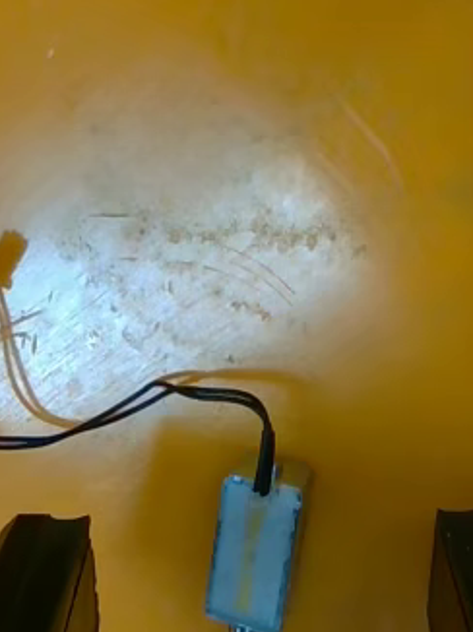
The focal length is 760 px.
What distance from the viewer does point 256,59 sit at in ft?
0.35

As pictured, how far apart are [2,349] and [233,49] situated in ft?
0.20

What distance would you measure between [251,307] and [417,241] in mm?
26

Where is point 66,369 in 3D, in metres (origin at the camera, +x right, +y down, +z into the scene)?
(-0.026, 0.008, 0.124)

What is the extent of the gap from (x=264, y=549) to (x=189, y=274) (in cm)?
3.9

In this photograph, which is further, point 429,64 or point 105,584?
point 105,584

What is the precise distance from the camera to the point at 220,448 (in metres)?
0.12

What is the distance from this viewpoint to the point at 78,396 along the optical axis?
0.408ft

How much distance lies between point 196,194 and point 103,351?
29 mm

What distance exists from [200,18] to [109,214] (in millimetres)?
33

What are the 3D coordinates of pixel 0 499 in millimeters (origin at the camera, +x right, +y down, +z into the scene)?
(-38, 29, 131)

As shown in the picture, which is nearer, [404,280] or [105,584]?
[404,280]

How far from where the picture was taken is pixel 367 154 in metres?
0.11

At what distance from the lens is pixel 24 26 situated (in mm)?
115

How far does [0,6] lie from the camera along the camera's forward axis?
116 mm

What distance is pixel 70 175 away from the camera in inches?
4.64

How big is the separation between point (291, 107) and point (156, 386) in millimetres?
47

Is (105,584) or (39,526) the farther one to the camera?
(105,584)

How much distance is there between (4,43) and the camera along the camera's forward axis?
117mm

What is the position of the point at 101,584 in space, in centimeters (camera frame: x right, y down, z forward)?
(-2.1, 4.1, 12.9)

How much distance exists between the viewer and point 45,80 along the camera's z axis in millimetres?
116
